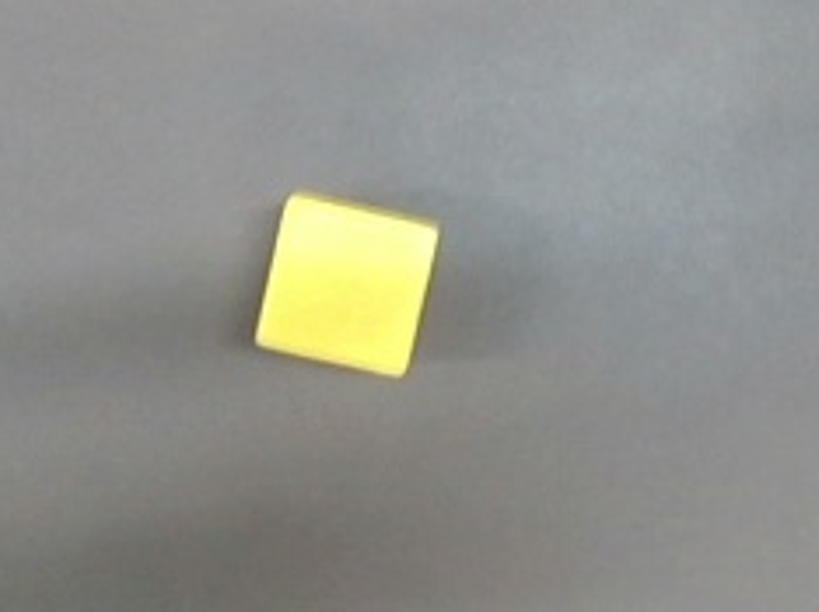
### For a two-finger grasp, how wide is the yellow block located at [348, 281] (mm)?
50 mm.

